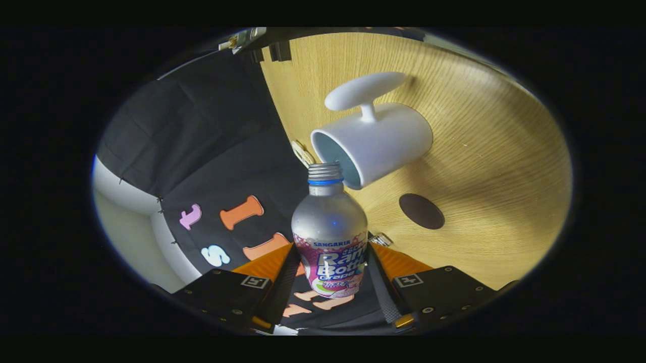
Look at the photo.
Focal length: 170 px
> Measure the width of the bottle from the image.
About 5.4 cm.
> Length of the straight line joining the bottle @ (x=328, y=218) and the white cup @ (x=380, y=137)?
About 7.2 cm.
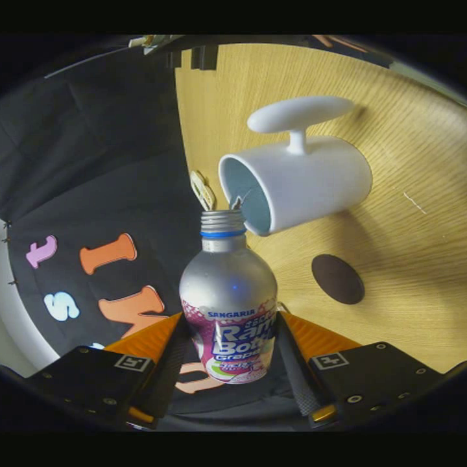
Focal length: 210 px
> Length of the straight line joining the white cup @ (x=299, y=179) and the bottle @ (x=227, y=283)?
About 7.4 cm.
